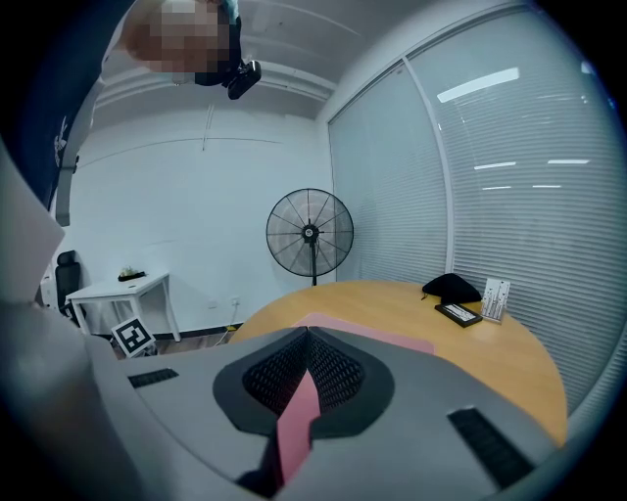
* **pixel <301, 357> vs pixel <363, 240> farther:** pixel <363, 240>
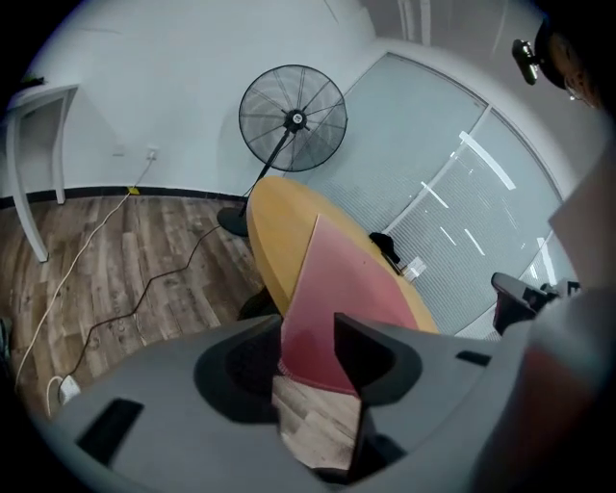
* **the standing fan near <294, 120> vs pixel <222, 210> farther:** pixel <222, 210>
